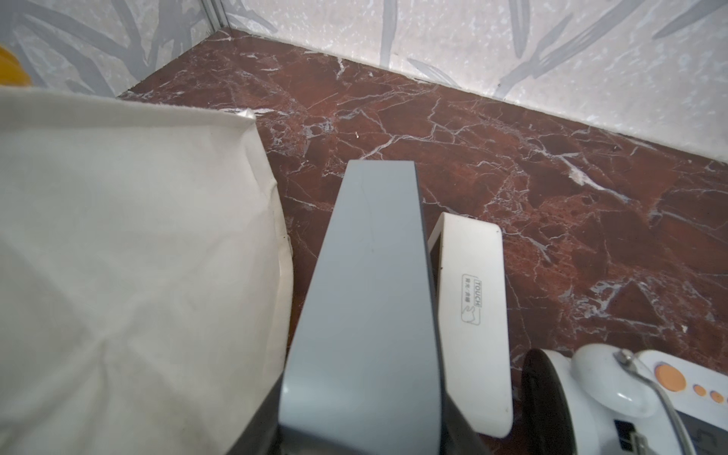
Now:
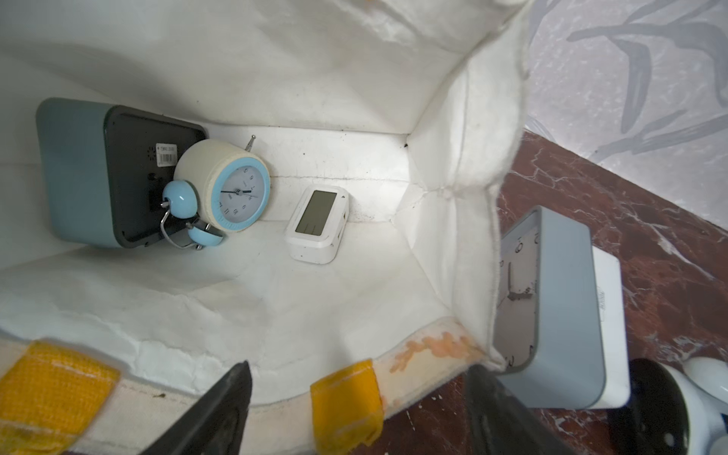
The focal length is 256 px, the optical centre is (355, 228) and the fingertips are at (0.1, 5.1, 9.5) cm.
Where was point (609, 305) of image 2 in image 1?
[489, 298]
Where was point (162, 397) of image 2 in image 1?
out of view
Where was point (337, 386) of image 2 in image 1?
out of view
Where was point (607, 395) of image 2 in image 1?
[481, 424]
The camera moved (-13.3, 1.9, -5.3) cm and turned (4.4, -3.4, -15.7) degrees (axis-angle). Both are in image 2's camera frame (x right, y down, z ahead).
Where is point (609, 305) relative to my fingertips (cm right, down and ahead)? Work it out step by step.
Match in image 1: (489, 298)
Lens distortion: small
Corrected for the turn = (489, 298) rotated by (-4.4, 3.4, 15.7) degrees = (485, 360)
Shift in x = 485 - 609 = -124 px
Pixels from centre = 485 - 355 = 130 px
Depth = (focal length * move right - pixels from centre * move ahead) / shift = (256 * (-13.3) - 130 * (-5.3)) / (-124) = (-3404.8 - (-689)) / (-124) = -2715.8 / (-124) = 21.9 cm
Right of the camera: about 21.8 cm
Down from the camera: about 6.2 cm
Offset = (right, down, depth) - fingertips = (21.8, 6.2, 21.9) - (0.1, 5.1, 9.5) = (21.7, 1.1, 12.4) cm
Between the fingers? no
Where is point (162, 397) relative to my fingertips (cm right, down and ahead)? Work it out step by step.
Match in image 1: out of view, so can't triangulate
Depth: about 13.2 cm
Right of the camera: about -10.0 cm
Down from the camera: about 8.1 cm
Offset = (right, down, depth) - fingertips = (-10.0, 8.1, 13.2) - (0.1, 5.1, 9.5) = (-10.1, 3.0, 3.7) cm
Between the fingers? no
